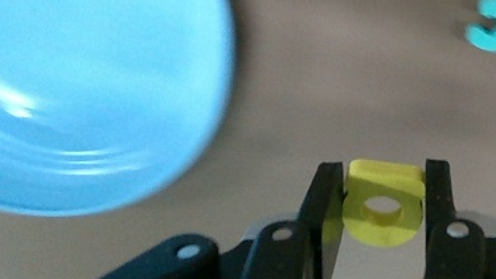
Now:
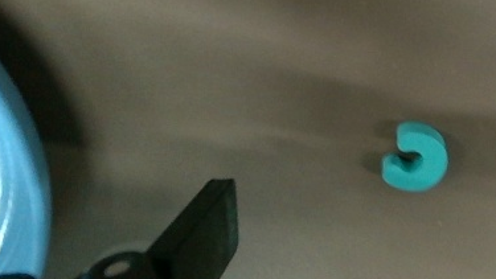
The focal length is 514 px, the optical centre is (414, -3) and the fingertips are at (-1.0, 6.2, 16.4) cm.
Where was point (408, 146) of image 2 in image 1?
[490, 12]
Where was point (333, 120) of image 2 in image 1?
out of view
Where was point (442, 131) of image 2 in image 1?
out of view
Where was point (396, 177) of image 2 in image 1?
[479, 37]
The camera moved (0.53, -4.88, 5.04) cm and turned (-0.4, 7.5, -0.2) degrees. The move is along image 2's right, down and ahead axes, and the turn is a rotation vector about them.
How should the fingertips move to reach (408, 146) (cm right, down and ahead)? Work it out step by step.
In image 1: (490, 12)
Lens distortion: small
Without the rotation = (490, 12) rotated by (0.4, -7.5, 0.2) degrees = (422, 8)
Shift in y = 8 - 146 = -138 px
Pixels from centre = 8 - (-3) = 11 px
Depth = (focal length * move down - pixels from centre * move ahead) / shift = (514 * (-4.88) - 11 * 5.04) / (-138) = (-2508.32 - 55.44) / (-138) = -2563.76 / (-138) = 18.6 cm
Right of the camera = (x - centre x) * depth / focal length = (408 - 414) * 18.6 / 514 = -0.2 cm
Down from the camera = (y - centre y) * depth / focal length = (146 - (-3)) * 18.6 / 514 = 5.4 cm
Offset = (right, down, depth) - fingertips = (-0.2, 5.4, 18.6) - (-1.0, 6.2, 16.4) = (0.8, -0.8, 2.2) cm
Between the fingers? no
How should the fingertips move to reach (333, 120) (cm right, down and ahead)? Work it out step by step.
In image 1: out of view, so can't triangulate
Depth: about 18.6 cm
Right of the camera = (x - centre x) * depth / focal length = (333 - 414) * 18.6 / 514 = -2.9 cm
Down from the camera = (y - centre y) * depth / focal length = (120 - (-3)) * 18.6 / 514 = 4.5 cm
Offset = (right, down, depth) - fingertips = (-2.9, 4.5, 18.6) - (-1.0, 6.2, 16.4) = (-1.9, -1.7, 2.2) cm
Between the fingers? no
